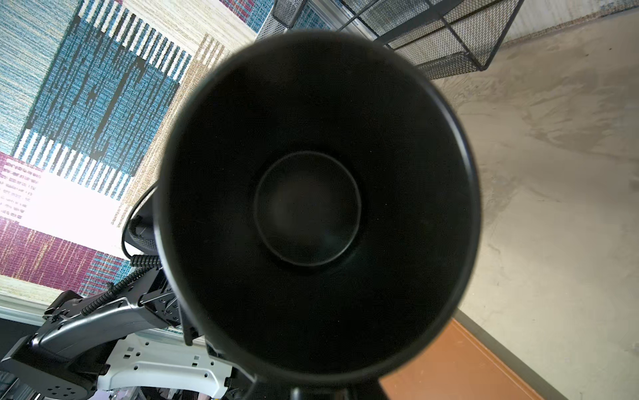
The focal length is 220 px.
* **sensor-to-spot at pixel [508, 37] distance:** 16.3 inches
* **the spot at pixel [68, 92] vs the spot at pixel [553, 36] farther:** The spot at pixel [68, 92]
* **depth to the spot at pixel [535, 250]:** 9.9 inches
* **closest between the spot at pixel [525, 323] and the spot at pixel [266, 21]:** The spot at pixel [525, 323]
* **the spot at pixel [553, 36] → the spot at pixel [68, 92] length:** 36.5 inches
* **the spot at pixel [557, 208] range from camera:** 9.9 inches
